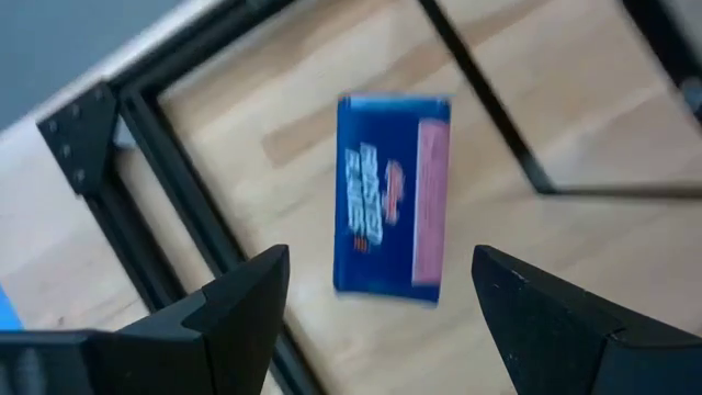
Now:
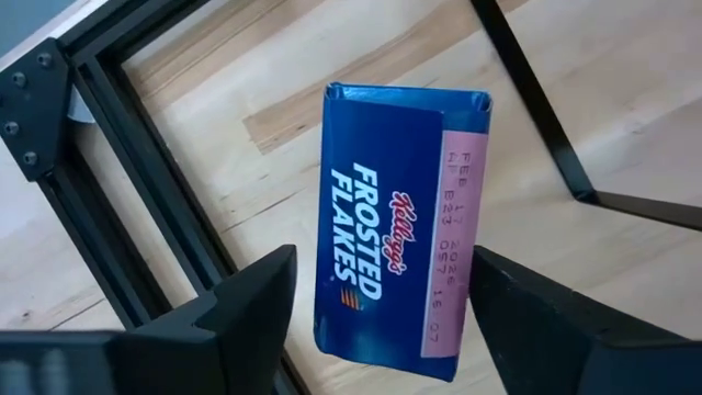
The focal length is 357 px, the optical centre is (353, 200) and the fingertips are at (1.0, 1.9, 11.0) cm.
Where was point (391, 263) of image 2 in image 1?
[388, 216]
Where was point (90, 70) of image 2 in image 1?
[134, 103]
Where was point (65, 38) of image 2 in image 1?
[114, 77]
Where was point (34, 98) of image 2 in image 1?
[85, 126]
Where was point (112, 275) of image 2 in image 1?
[146, 278]
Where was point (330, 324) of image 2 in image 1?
[347, 267]
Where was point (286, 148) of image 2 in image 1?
[297, 162]
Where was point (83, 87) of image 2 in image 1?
[128, 117]
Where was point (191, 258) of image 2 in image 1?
[216, 256]
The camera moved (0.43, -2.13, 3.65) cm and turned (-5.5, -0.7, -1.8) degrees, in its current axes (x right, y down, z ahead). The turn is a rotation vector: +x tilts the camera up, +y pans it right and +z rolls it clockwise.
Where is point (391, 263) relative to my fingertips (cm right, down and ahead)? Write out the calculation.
Same point in image 1: (388, 216)
Lens distortion: small
Without the rotation = (388, 216) rotated by (5.5, 0.7, 1.8) degrees = (392, 183)
Parallax in y = 183 − 263 = -80 px
Pixels from centre = 183 − 200 = -17 px
Depth = (focal length × move down − pixels from centre × move ahead) / parallax = (357 × (-2.13) − (-17) × 3.65) / (-80) = (-760.41 − (-62.05)) / (-80) = -698.36 / (-80) = 8.7 cm
Right of the camera = (x − centre x) × depth / focal length = (391 − 353) × 8.7 / 357 = 0.9 cm
Down from the camera = (y − centre y) × depth / focal length = (263 − 200) × 8.7 / 357 = 1.5 cm
Offset = (right, down, depth) − fingertips = (0.9, 1.5, 8.7) − (1.0, 1.9, 11.0) = (-0.1, -0.4, -2.3) cm
Would closing now pinch that exact spot? maybe
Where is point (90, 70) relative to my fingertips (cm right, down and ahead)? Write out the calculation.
Same point in image 1: (134, 103)
Lens distortion: small
Without the rotation = (134, 103) rotated by (5.5, 0.7, 1.8) degrees = (137, 59)
Parallax in x = 137 − 90 = 47 px
Pixels from centre = 137 − 353 = -216 px
Depth = (focal length × move right − pixels from centre × move ahead) / parallax = (357 × 0.43 − (-216) × 3.65) / 47 = (153.51 − (-788.4)) / 47 = 941.91 / 47 = 20.0 cm
Right of the camera ≈ -15.0 cm
Down from the camera ≈ -7.4 cm
Offset = (right, down, depth) − fingertips = (-15.0, -7.4, 20.0) − (1.0, 1.9, 11.0) = (-16.0, -9.3, 9.0) cm
Would closing now pinch that exact spot? no
